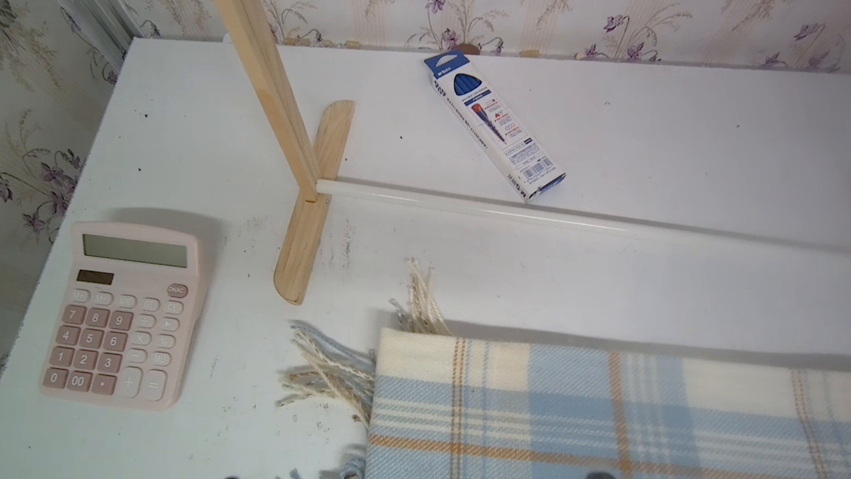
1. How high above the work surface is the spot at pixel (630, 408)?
0.7 in
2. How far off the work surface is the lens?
13.4 in
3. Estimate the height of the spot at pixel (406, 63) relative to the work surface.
0.0 in
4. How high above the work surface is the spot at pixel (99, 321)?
0.9 in
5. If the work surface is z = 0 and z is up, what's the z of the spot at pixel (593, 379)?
0.7 in
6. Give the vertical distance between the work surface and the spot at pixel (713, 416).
0.7 in
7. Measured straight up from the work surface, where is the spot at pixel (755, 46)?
0.0 in
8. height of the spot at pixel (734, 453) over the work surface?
0.7 in
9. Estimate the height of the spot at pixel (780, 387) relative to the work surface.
0.8 in
